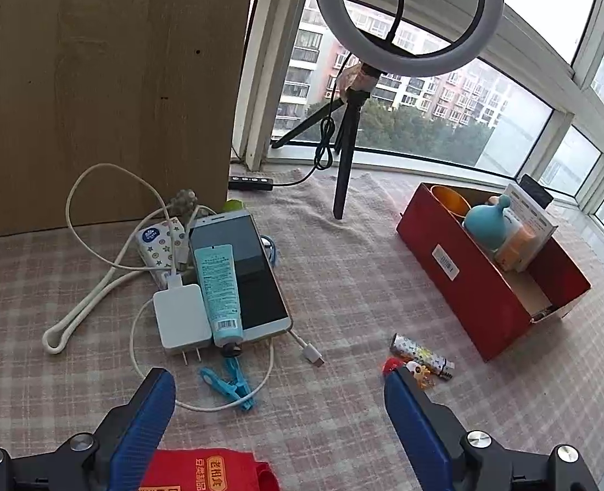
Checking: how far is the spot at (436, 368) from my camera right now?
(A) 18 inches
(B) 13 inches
B
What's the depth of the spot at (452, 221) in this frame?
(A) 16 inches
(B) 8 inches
A
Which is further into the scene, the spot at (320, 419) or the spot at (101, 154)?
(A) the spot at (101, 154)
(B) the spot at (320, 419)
A
